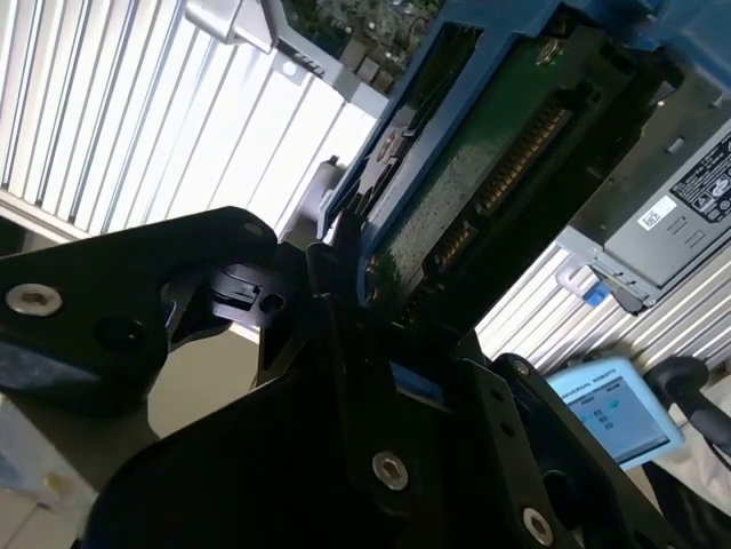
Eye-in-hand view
> camera to the spot at 179,101 distance pls
Use cm. Leave out the unit.
49
> Give me the direct distance from the spot at 570,404 to the spot at 538,321. Use cm. Leave out the unit.
13
> i need the depth for the disk at 480,195
Use cm. Leave out the unit.
10
> What's the camera's distance to the spot at 538,321? Use cm. Leave out the unit.
58
> whats closer to the camera the spot at 370,37 or the spot at 584,469
spot at 584,469
